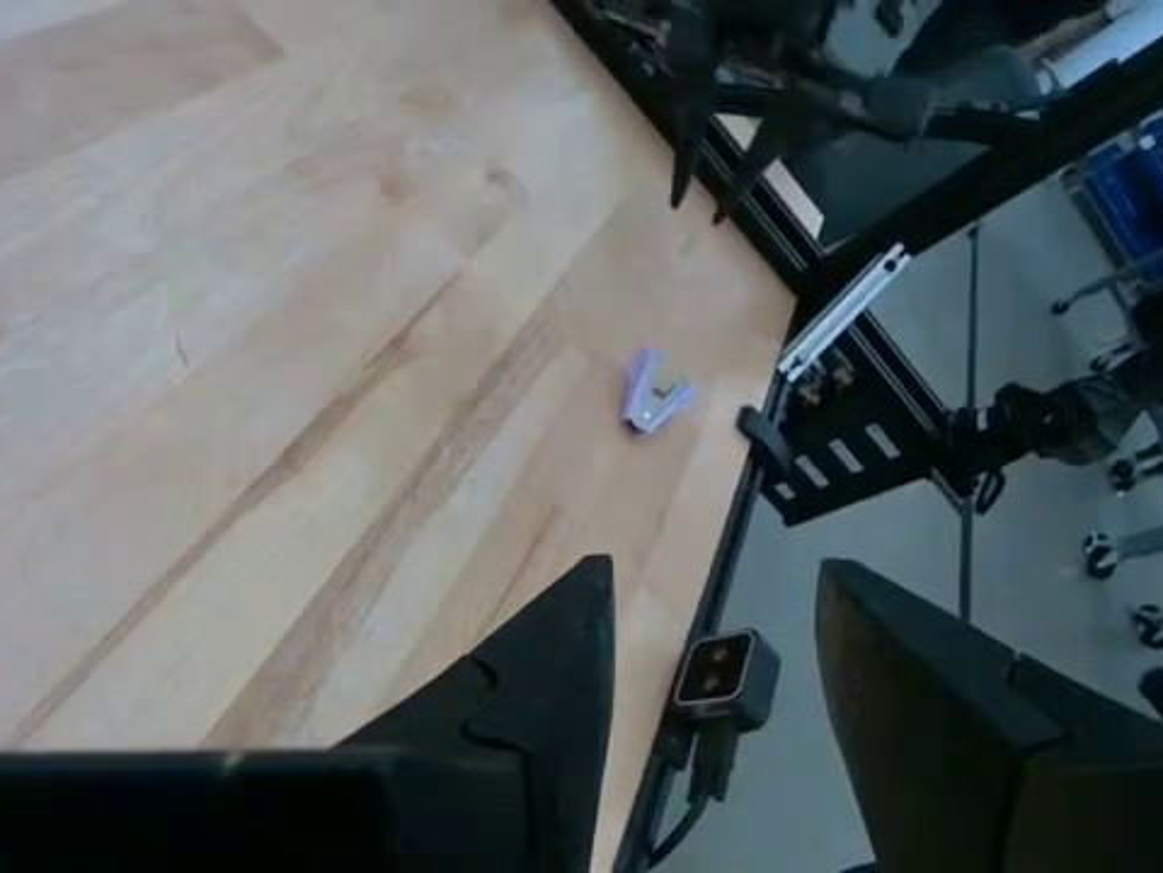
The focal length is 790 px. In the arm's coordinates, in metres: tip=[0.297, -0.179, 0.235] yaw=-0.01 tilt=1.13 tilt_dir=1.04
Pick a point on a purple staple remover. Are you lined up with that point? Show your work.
Purple staple remover: pixel (650, 403)
Where the gripper would land if lowered straight down: (131, 777)
Offset right in the picture ≈ 0.226 m
Offset up in the picture ≈ 0.249 m
Picture right, in the arm's axes = (cos(yaw), sin(yaw)) = (cos(-0.01), sin(-0.01)) = (1.000, -0.010)
Picture up, in the arm's axes = (-sin(yaw), cos(yaw)) = (0.010, 1.000)
Move = offset right · picture right + offset up · picture up = 0.226 · (1.000, -0.010) + 0.249 · (0.010, 1.000) = (0.228, 0.247) m
Goal = tip + move = (0.297, -0.179) + (0.228, 0.247) = (0.525, 0.068) m
Length of the move = √(0.228² + 0.247²) = 0.336 m
Lined up (within 0.02 m)? 0.336 ≥ 0.02, so no
